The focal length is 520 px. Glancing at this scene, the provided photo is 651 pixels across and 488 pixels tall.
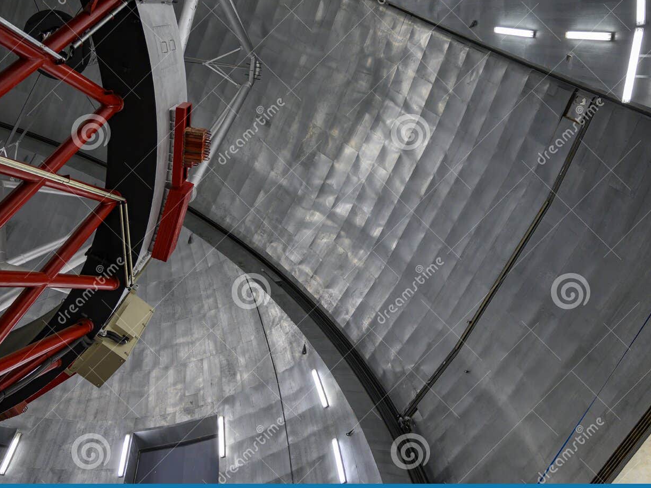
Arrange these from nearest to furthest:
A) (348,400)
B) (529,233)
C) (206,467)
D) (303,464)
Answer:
(529,233) → (348,400) → (303,464) → (206,467)

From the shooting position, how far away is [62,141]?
772 inches

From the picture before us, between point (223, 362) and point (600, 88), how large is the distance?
638 inches

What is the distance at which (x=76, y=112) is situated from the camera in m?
18.9

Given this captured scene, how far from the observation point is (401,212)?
47.1 ft

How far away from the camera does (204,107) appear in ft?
57.0

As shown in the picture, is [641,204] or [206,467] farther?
[206,467]

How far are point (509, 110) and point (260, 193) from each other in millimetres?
8269

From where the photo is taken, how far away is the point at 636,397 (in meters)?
8.81

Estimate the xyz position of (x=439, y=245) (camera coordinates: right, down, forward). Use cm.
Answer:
(294, 2, 1340)

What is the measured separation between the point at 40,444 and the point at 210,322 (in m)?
8.79

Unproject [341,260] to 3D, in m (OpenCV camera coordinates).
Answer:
(0.48, 0.49, 15.74)

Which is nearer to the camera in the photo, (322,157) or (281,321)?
(322,157)

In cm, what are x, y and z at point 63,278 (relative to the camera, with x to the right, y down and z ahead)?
(-433, 56, 873)

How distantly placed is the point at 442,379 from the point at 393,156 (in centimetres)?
602

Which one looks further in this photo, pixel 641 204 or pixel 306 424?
pixel 306 424

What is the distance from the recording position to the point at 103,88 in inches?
329

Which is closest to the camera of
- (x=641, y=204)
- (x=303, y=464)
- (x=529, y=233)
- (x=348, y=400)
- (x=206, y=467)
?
(x=641, y=204)

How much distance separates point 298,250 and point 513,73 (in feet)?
26.9

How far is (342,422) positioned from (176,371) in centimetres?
821

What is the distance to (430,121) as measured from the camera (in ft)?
44.3

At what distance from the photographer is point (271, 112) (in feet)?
53.4

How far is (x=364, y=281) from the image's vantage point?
15.2 meters
